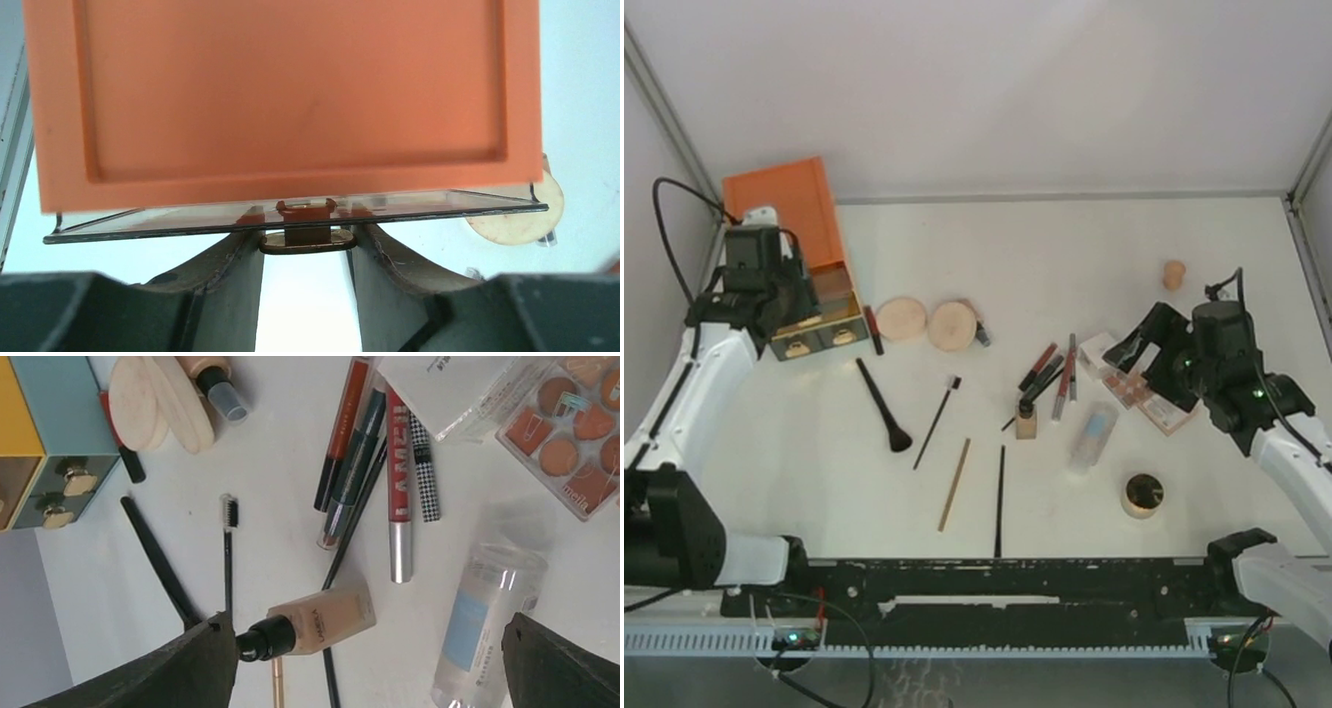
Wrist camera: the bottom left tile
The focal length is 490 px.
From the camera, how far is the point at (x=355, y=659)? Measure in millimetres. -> 354 millimetres
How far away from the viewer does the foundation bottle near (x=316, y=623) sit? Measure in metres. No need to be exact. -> 0.30 metres
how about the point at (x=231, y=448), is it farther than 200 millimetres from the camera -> yes
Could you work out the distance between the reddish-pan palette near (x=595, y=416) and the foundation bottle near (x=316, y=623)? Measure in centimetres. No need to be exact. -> 19 centimetres
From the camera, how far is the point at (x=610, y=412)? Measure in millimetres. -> 211 millimetres
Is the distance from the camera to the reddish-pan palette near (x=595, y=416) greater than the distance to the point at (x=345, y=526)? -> no
